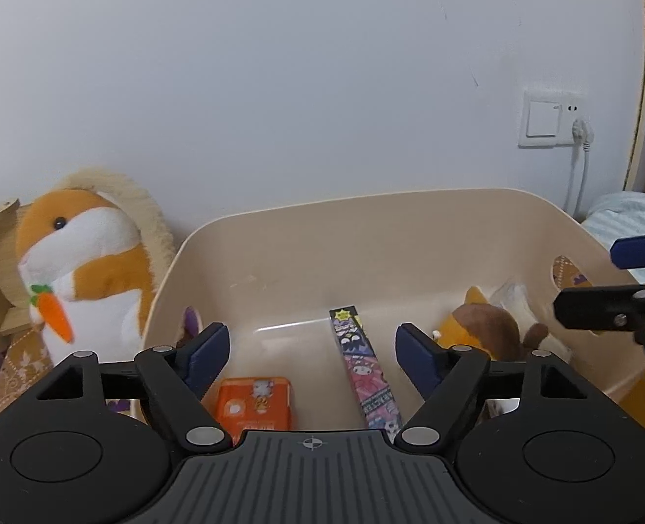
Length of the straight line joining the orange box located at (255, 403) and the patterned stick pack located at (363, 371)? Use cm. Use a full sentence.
A straight line from the orange box located at (255, 403) to the patterned stick pack located at (363, 371) would be 8.2 centimetres long.

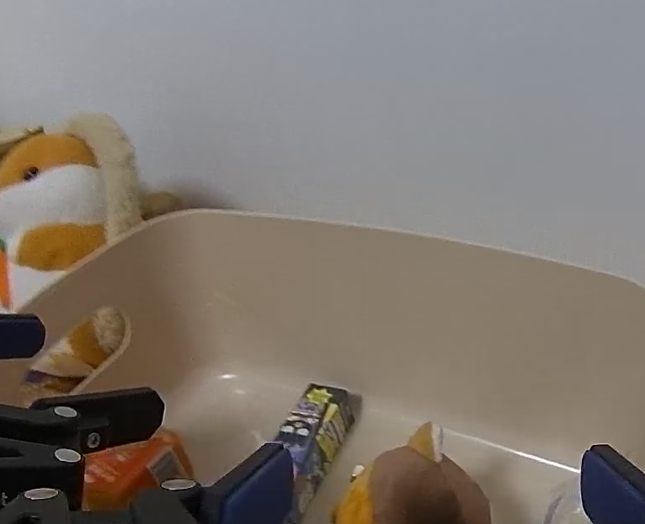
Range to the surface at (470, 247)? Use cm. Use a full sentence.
Along the camera's viewing axis, the surface at (470, 247) is 28.4 centimetres out.

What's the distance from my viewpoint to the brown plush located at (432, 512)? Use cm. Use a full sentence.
The depth at the brown plush located at (432, 512) is 22.0 centimetres.

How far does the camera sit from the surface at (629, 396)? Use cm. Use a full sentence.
The camera is separated from the surface at (629, 396) by 25.3 centimetres.

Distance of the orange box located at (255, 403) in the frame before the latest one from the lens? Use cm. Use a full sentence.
The camera is separated from the orange box located at (255, 403) in the frame before the latest one by 22.9 centimetres.

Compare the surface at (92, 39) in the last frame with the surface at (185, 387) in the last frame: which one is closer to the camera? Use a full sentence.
Depth-wise, of the surface at (92, 39) in the last frame and the surface at (185, 387) in the last frame, the nearer is the surface at (185, 387) in the last frame.

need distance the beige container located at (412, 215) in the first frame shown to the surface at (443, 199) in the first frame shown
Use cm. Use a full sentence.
The segment joining the beige container located at (412, 215) in the first frame shown and the surface at (443, 199) in the first frame shown has a length of 3.0 centimetres.

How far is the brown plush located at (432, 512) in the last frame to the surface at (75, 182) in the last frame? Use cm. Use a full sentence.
Measured point to point, the brown plush located at (432, 512) in the last frame and the surface at (75, 182) in the last frame are 30.3 centimetres apart.

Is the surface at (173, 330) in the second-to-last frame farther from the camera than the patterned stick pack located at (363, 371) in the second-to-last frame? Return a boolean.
False

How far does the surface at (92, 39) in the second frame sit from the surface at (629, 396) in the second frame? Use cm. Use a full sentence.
The direct distance between the surface at (629, 396) in the second frame and the surface at (92, 39) in the second frame works out to 48.7 centimetres.

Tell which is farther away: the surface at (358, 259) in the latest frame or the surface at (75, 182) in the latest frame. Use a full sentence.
Of the surface at (358, 259) in the latest frame and the surface at (75, 182) in the latest frame, the more distant from the viewpoint is the surface at (75, 182) in the latest frame.

